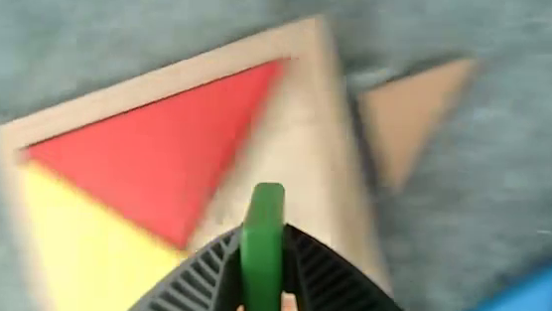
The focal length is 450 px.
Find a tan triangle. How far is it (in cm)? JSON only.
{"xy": [401, 111], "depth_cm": 14.0}
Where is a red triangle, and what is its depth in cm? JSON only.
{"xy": [154, 161], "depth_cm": 15.2}
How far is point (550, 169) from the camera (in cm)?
14.3
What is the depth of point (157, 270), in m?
0.154
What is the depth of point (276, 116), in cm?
15.1
